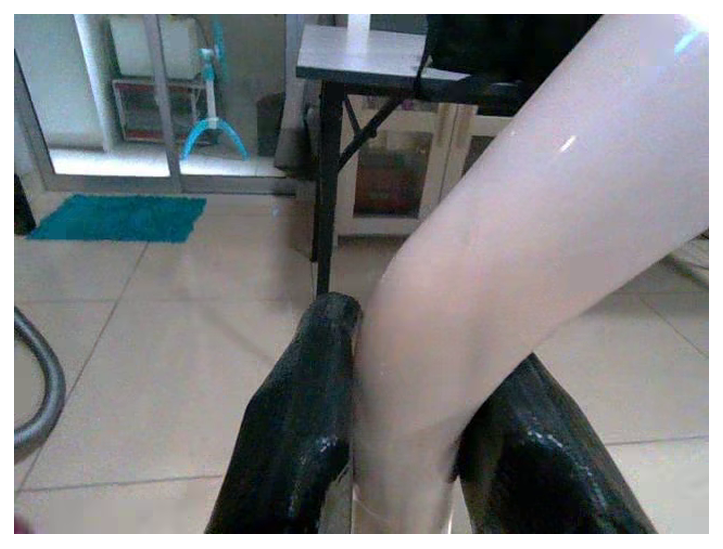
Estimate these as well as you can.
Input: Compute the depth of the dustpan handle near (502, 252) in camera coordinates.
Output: around 5.5 cm
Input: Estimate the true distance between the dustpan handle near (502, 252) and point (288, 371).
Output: around 3.3 cm
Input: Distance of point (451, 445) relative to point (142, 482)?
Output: around 87.2 cm
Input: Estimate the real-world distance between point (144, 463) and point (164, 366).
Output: around 22.0 cm
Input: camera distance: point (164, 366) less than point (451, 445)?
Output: no
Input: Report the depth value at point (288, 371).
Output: around 6.1 cm
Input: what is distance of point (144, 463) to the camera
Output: around 79.0 cm
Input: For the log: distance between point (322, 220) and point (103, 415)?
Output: around 57.7 cm
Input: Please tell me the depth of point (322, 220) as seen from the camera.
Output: around 79.1 cm
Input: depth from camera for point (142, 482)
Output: around 76.5 cm
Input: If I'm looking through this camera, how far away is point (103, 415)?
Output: around 85.5 cm
